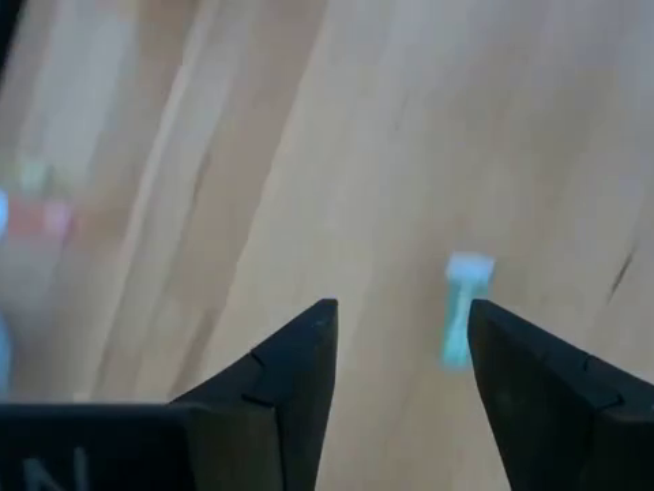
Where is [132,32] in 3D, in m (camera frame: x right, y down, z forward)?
(-0.145, -0.160, 0.342)

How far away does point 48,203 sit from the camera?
0.35 metres

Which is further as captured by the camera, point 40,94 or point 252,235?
point 40,94

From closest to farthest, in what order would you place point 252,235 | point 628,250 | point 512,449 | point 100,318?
point 512,449, point 628,250, point 252,235, point 100,318

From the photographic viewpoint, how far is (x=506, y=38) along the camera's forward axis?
0.28 meters

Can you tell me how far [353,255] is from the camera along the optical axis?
29.8cm

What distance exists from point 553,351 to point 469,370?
0.713 feet

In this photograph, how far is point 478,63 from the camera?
0.923ft

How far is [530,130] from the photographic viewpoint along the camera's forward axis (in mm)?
272

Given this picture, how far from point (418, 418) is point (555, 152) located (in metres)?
0.19

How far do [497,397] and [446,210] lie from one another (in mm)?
209

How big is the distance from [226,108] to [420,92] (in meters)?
0.14

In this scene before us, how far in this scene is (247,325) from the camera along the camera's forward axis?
0.31 m

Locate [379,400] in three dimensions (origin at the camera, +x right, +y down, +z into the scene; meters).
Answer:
(0.035, 0.103, 0.290)

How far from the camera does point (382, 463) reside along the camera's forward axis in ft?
0.95

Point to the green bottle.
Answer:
(462, 313)

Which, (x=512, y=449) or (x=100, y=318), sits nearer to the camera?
(x=512, y=449)

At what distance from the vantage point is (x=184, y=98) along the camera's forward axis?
1.086 ft
